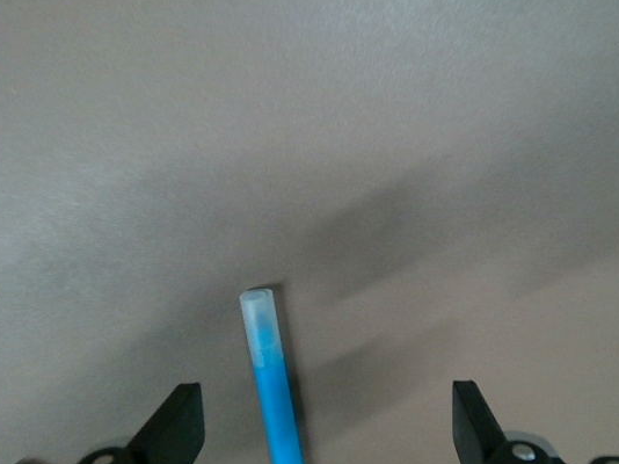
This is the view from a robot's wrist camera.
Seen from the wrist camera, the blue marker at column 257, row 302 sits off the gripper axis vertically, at 0.02 m up.
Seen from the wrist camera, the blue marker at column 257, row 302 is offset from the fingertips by 0.04 m to the left.
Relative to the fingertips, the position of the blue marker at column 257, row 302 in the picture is higher.
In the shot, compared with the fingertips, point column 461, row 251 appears higher.
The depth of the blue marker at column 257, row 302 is 0.21 m.
